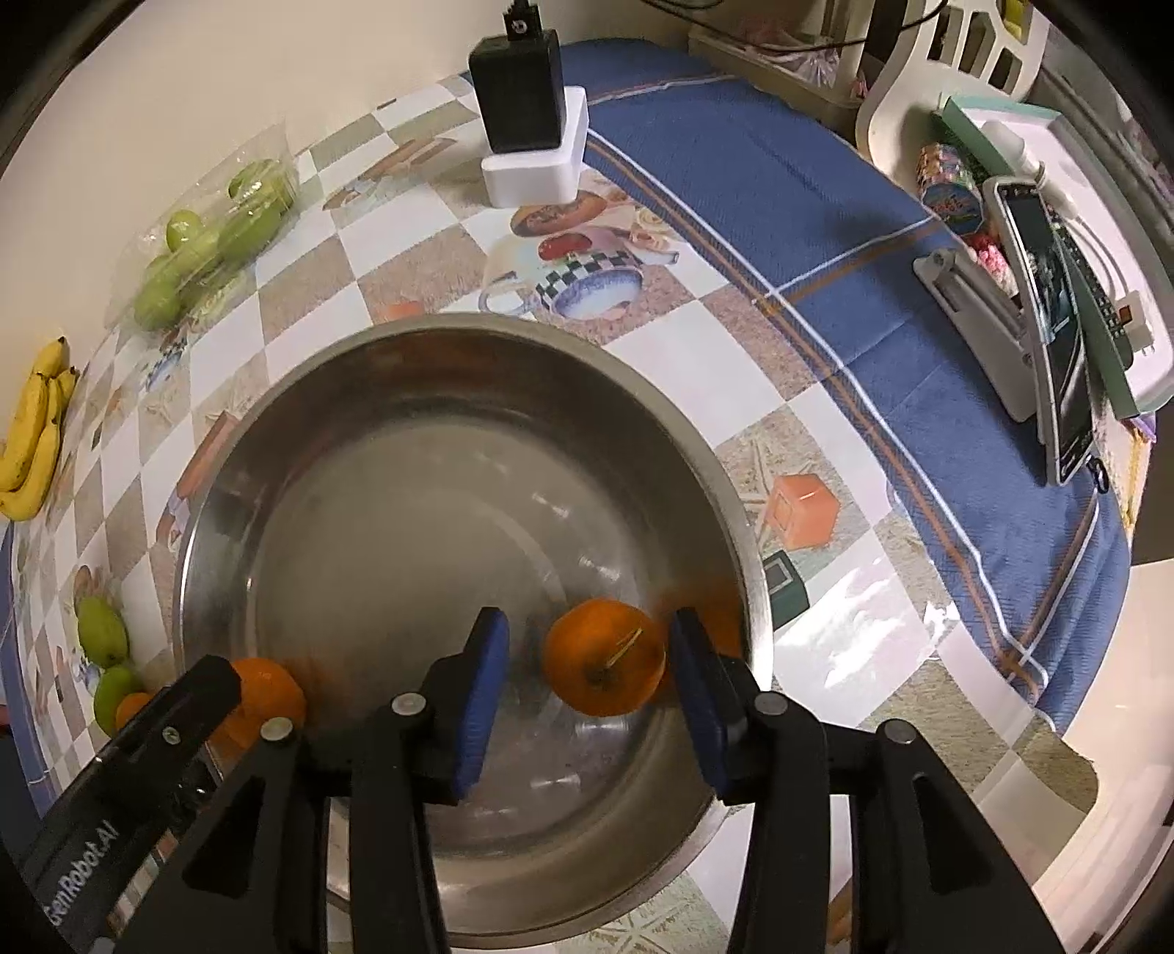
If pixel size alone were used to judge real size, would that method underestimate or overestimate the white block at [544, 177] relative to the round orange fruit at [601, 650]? underestimate
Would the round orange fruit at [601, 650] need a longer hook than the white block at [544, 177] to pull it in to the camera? no
